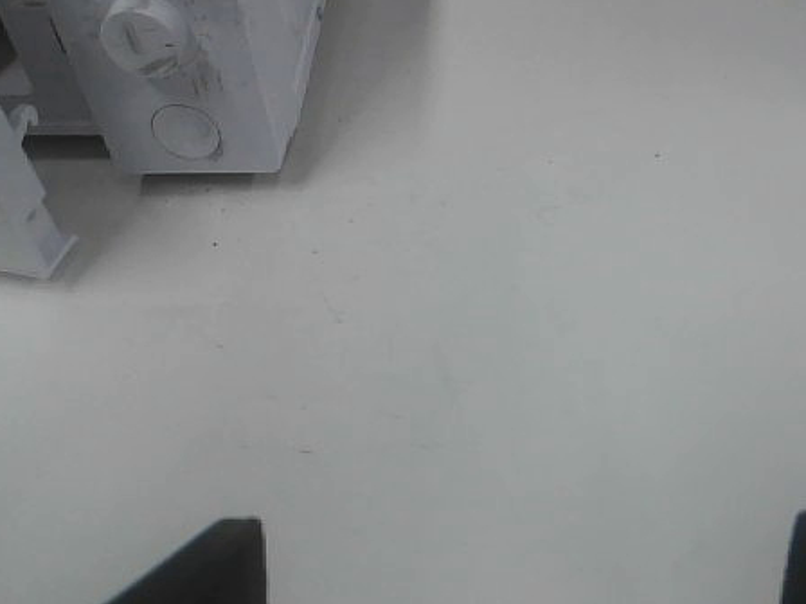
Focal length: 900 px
What is the microwave at x=166, y=38's position relative to the fingertips, in the tool frame?
A) right 6.4 inches, down 2.2 inches, forward 13.9 inches
B) left 6.4 inches, up 2.2 inches, forward 13.9 inches
C) left 6.4 inches, down 2.2 inches, forward 13.9 inches
D) right 6.4 inches, up 2.2 inches, forward 13.9 inches
=> B
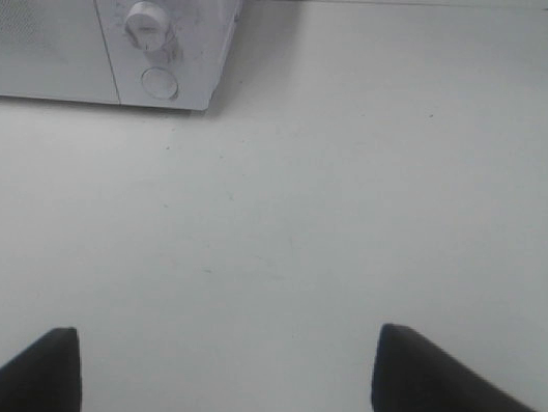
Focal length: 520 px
What is the round button's position relative to the fingertips, in the tool frame?
A) right 2.2 inches, down 1.0 inches, forward 16.3 inches
B) right 2.2 inches, up 1.0 inches, forward 16.3 inches
C) left 2.2 inches, down 1.0 inches, forward 16.3 inches
D) left 2.2 inches, up 1.0 inches, forward 16.3 inches
=> D
